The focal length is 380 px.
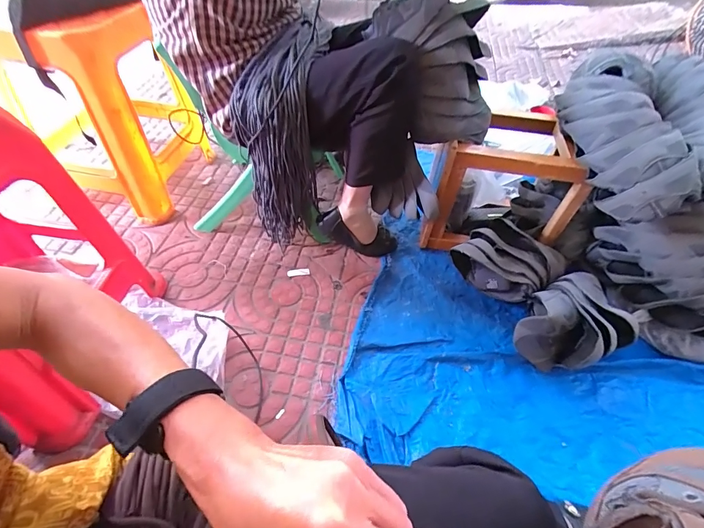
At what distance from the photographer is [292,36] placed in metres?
0.739

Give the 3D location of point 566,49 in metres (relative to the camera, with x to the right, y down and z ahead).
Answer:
(1.082, -1.088, 1.925)

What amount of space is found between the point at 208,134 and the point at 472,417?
1.026 m

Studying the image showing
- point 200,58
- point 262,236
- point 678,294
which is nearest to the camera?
point 200,58

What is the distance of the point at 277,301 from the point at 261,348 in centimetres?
12.3

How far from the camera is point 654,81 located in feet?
2.579

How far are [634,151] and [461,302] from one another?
44.7 cm

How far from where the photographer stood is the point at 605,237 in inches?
35.02

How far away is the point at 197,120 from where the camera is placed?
1129mm

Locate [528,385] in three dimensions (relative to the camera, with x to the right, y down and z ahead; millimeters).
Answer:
(364, 252, 800)

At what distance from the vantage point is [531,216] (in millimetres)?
954

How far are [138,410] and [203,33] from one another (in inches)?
25.13

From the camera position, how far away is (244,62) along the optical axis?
71.4cm

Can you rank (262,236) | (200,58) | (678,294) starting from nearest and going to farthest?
(200,58)
(678,294)
(262,236)

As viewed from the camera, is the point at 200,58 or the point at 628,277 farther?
the point at 628,277

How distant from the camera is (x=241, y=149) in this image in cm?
82.7

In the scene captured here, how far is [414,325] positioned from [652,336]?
1.703 feet

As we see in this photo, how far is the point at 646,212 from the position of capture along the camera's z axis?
68.3 cm

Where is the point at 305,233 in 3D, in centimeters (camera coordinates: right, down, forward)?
(-12.1, -8.0, 97.8)

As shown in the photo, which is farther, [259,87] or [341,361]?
[341,361]

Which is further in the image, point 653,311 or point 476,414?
point 653,311

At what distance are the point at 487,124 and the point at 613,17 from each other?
6.313ft

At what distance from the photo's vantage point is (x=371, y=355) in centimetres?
80.8
